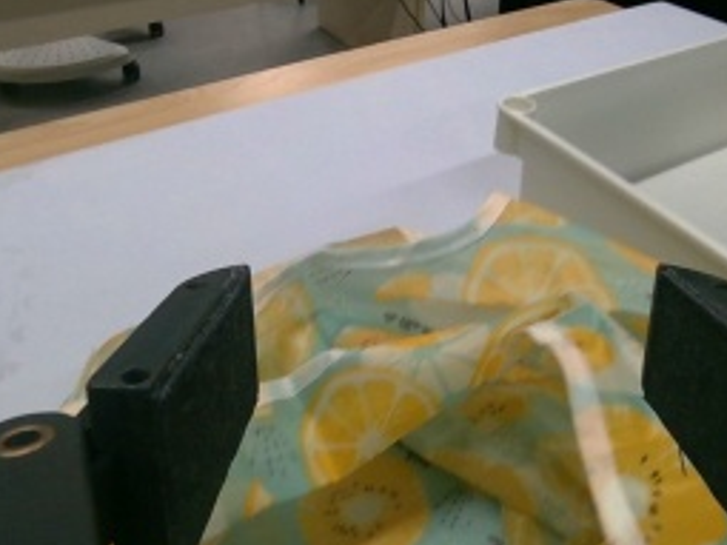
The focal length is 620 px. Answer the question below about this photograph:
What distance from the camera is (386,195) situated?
38.4 centimetres

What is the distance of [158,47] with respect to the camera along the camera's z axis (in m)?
2.05

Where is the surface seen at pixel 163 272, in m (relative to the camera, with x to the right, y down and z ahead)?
(-0.105, 0.000, 0.333)

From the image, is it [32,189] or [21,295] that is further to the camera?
[32,189]

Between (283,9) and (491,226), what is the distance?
2.34m

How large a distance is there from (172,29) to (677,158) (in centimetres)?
210.2

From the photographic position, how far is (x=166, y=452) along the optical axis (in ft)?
0.23

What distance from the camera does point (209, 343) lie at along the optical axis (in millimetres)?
82

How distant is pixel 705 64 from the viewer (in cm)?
37.2

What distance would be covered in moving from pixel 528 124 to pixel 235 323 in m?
0.23

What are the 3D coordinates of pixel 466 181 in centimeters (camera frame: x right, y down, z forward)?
(6.6, -5.8, 39.3)

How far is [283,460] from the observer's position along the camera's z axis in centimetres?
19.3

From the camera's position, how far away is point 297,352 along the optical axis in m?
0.22

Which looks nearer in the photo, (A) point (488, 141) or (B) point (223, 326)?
(B) point (223, 326)

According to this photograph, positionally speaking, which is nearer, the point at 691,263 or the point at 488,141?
the point at 691,263

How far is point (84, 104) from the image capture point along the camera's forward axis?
5.771ft

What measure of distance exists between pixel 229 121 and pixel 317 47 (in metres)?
1.73
